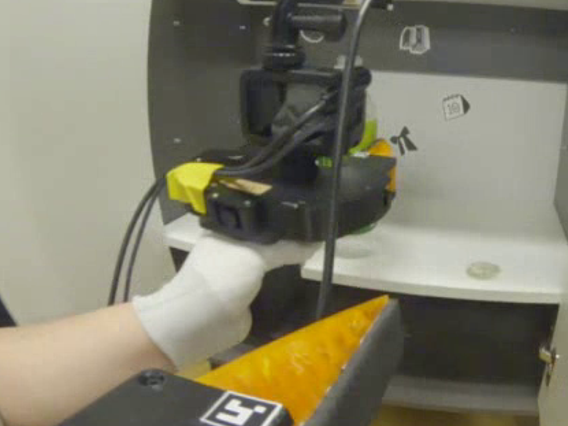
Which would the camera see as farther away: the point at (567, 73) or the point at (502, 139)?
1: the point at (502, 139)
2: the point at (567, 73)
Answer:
1
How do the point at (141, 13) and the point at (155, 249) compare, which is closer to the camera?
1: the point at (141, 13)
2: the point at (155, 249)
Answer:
1
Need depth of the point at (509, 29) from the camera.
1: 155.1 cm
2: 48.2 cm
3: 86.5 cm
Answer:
2
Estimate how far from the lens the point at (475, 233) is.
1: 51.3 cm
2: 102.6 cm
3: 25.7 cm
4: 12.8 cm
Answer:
1
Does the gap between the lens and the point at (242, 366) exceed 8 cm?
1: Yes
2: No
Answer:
1
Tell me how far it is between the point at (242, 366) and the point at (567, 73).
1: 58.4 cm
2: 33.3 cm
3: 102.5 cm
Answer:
1
